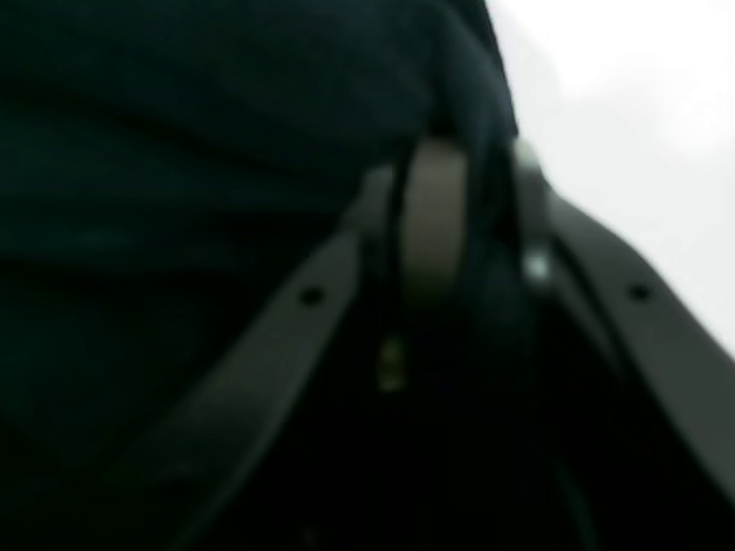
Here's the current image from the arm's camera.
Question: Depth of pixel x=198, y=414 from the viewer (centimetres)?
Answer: 6.9

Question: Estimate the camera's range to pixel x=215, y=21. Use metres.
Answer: 0.137

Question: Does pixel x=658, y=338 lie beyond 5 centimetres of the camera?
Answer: Yes

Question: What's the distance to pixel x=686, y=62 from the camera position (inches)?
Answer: 5.0

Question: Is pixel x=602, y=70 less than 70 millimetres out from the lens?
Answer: No

